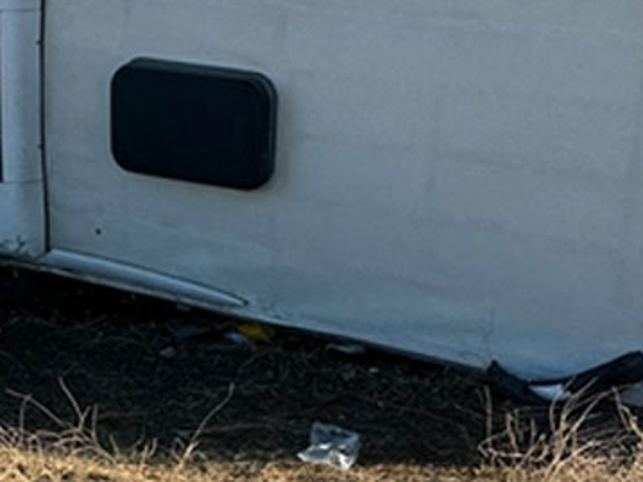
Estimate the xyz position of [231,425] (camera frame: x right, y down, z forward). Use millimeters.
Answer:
(-361, 732, 6129)

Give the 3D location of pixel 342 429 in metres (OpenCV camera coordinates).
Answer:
(0.08, 0.74, 6.10)

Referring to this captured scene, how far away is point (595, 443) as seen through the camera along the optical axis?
15.8 ft

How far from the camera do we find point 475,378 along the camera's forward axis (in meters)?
6.52

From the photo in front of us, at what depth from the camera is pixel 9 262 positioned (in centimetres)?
707

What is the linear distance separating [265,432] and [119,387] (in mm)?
786

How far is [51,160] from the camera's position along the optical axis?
6937 millimetres

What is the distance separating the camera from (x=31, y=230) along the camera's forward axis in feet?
22.9

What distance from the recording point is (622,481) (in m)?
4.03

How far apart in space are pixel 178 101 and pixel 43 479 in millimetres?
2019

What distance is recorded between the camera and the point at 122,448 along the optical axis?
19.0 feet

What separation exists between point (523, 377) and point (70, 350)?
205 cm

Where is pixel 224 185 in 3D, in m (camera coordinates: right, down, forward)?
(-0.42, -0.24, 6.55)

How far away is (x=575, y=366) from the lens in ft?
20.3

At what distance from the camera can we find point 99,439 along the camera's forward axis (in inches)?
232

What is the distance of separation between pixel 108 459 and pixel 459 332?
5.34 feet

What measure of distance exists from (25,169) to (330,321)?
155 cm
